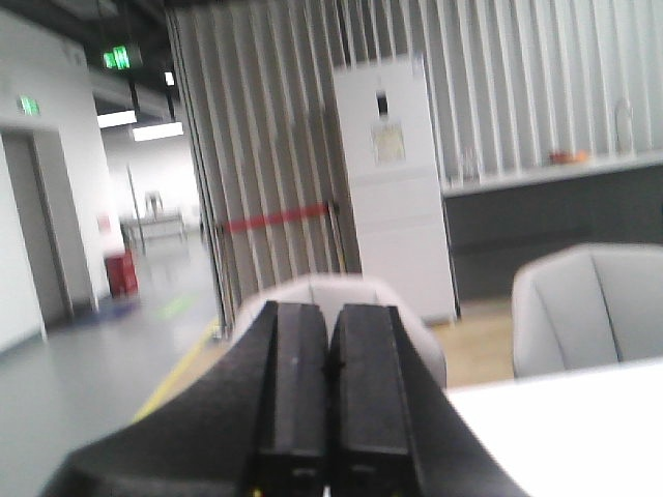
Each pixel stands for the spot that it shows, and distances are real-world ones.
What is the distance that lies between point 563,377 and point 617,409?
0.435ft

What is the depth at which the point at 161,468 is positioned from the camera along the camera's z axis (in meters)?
0.06

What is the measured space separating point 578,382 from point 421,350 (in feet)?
1.02

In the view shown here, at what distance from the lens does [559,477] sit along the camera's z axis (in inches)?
25.10

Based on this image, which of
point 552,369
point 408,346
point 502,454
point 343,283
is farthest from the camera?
point 343,283

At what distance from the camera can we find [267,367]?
88mm

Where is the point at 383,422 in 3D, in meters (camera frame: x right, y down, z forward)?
(0.008, 0.030, 0.077)

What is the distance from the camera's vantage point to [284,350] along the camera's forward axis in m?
0.10

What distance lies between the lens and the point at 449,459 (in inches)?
2.75

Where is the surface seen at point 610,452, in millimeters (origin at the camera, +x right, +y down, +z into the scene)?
(364, 297, 669)

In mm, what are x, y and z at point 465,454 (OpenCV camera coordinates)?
(18, 32, 71)

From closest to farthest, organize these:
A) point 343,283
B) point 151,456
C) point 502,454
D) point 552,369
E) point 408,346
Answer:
point 151,456 < point 408,346 < point 502,454 < point 552,369 < point 343,283

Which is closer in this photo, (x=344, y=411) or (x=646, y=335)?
(x=344, y=411)

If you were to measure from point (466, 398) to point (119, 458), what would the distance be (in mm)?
898

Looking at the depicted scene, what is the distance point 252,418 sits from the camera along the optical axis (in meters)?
0.07

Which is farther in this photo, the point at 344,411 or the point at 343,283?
the point at 343,283

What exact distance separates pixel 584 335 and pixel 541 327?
0.10m

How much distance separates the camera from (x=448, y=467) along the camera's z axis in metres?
0.07

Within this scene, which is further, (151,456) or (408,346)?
(408,346)

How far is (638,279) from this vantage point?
41.87 inches

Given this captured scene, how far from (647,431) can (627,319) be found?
15.89 inches

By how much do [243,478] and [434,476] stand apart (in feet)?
0.08

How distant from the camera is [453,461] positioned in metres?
0.07
